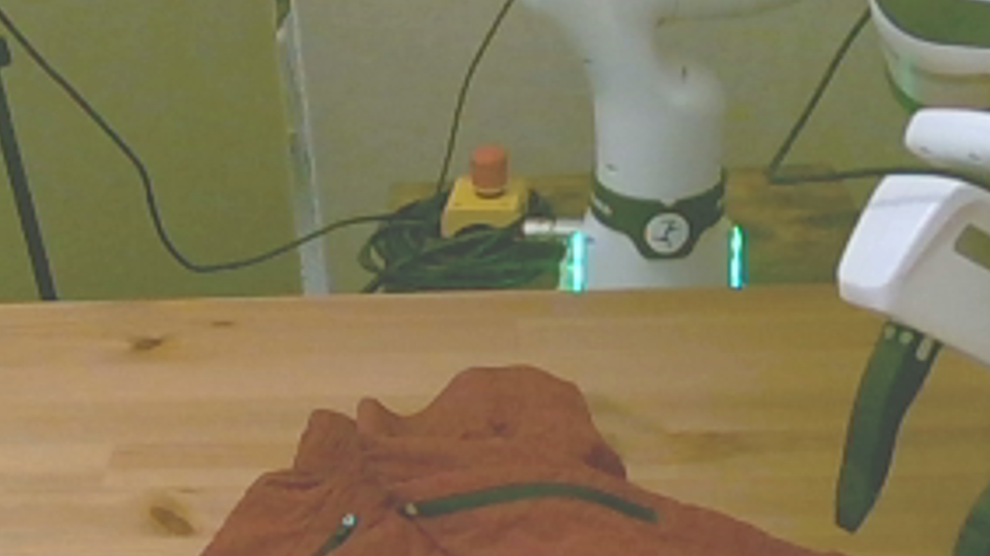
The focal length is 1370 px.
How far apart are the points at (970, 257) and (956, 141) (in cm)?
5.4
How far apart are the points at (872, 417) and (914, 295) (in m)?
0.064
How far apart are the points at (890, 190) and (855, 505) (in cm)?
14.9
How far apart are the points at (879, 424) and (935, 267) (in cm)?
7.8
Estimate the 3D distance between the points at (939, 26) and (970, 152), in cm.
7.9
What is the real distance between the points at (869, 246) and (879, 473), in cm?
10.9
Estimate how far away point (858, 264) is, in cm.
62.8
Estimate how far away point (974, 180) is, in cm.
61.1
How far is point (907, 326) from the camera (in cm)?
63.9
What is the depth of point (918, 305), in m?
0.626
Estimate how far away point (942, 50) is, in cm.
66.4
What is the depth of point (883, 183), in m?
0.640
